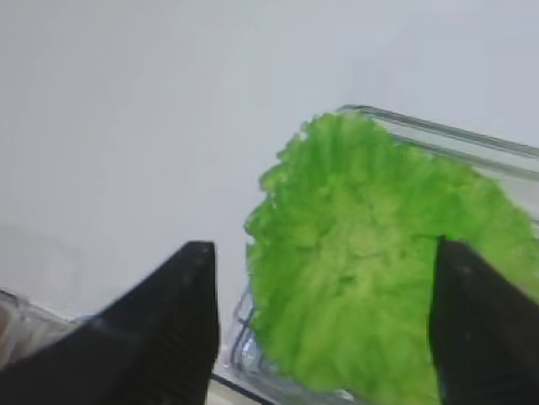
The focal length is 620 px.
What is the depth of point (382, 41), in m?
0.405
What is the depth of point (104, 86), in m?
0.493
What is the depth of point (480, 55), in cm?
37.1
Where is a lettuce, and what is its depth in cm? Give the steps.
Position in the image: (382, 255)
Edges: (332, 390), (443, 156)
Size in pixels = √((443 − 332)² + (390 − 156)²) = 259 px
True size ≈ 11.8 cm
Depth = focal length × true size / size in pixels = 620 × 11.8 / 259 = 28.2 cm
